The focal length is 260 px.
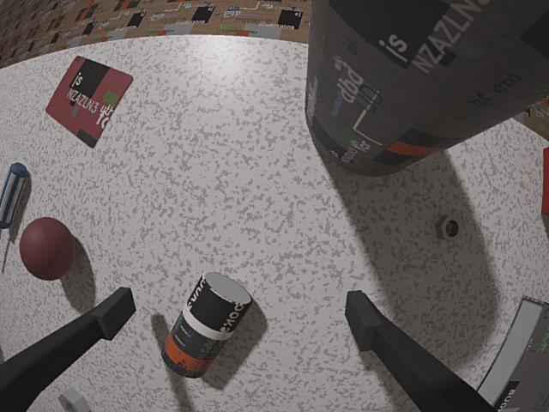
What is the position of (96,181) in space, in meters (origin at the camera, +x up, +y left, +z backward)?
(0.015, 0.111, -0.133)

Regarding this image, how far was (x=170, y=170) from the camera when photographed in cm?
12.9

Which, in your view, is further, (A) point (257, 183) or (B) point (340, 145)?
(A) point (257, 183)

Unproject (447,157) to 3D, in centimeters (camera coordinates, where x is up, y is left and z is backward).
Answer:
(2.7, -9.5, -11.7)

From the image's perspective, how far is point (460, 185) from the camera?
0.378 feet

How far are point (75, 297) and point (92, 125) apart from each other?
0.385ft

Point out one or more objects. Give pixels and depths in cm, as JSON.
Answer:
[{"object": "ball", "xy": [47, 249], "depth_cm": 10.1}, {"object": "screwdriver", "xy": [11, 193], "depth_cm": 12.7}, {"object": "card", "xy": [87, 98], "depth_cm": 13.7}, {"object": "can", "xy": [419, 75], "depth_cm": 3.5}, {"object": "battery", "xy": [205, 324], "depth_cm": 9.7}, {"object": "nut", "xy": [454, 230], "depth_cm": 11.2}]

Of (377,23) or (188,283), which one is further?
(188,283)

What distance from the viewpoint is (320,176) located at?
122 mm

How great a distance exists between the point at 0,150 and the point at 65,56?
0.402ft

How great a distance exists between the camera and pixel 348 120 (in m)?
0.070

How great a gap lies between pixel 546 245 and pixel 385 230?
0.140 metres

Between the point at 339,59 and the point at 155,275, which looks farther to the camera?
the point at 155,275

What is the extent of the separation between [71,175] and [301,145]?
0.499 ft

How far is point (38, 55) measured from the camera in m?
0.916

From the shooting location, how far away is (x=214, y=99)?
0.422 ft

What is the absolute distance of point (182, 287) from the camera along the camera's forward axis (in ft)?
0.410

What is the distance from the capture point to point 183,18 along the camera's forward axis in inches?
32.12
